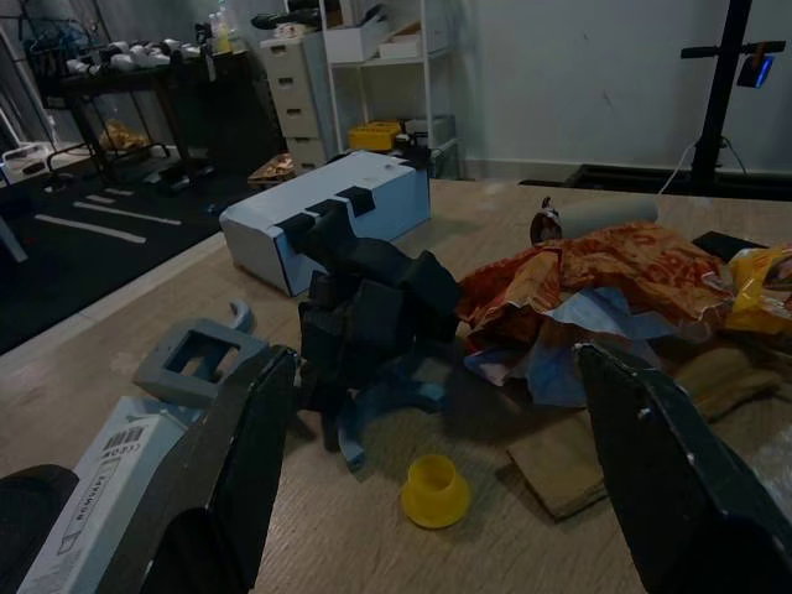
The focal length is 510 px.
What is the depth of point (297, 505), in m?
0.24
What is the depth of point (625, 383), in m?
0.09
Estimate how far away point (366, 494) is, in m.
0.24
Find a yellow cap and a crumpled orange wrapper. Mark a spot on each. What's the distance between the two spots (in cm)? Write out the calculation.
Yellow cap: pixel (437, 489), depth ≈ 23.2 cm
Crumpled orange wrapper: pixel (595, 279), depth ≈ 25.1 cm
Offset across the image ≈ 12.6 cm
Depth offset = 25.1 − 23.2 = 1.9 cm
Distance = √(offset across the image² + depth offset²) = √(12.6² + 1.9²) = 12.7 cm
